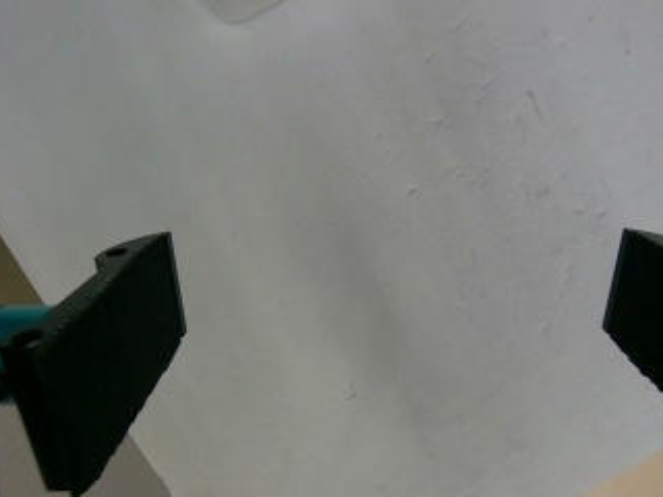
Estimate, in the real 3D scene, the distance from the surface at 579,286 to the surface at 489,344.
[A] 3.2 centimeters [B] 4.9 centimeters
B
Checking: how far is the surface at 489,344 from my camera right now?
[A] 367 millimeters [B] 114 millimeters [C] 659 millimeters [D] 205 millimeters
D
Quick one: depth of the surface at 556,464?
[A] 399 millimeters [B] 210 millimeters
B
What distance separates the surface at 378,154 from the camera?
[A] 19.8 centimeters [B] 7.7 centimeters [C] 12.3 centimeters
A
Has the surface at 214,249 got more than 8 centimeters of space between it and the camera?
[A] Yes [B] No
A
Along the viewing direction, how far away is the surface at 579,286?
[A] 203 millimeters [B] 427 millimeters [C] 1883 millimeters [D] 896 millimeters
A
